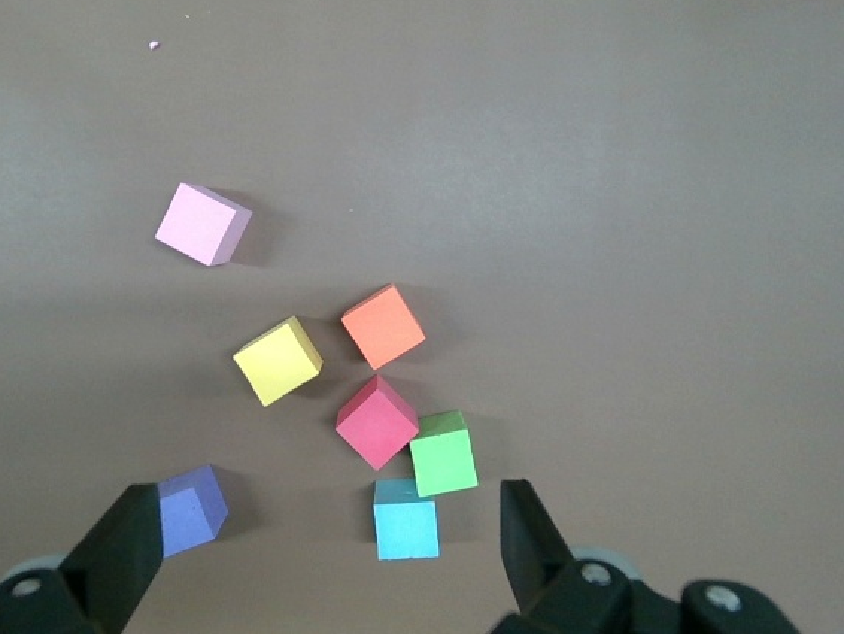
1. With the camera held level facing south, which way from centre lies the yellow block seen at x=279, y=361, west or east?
East.
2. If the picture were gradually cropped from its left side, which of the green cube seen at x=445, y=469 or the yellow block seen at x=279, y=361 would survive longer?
The green cube.
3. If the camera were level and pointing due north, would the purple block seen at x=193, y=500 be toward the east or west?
West.
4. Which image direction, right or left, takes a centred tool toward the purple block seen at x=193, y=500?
Left.
